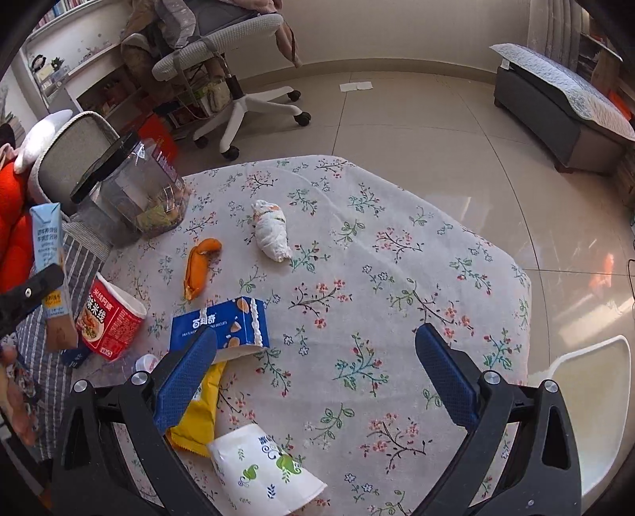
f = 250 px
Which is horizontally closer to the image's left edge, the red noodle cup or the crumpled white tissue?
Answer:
the red noodle cup
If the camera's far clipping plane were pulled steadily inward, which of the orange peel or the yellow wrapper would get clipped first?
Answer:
the orange peel
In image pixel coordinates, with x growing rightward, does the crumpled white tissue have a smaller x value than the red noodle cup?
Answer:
no
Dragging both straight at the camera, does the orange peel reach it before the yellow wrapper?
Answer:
no
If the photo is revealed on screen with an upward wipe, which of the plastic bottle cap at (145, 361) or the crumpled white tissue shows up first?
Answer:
the plastic bottle cap
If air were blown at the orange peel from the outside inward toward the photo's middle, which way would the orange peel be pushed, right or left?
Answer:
right
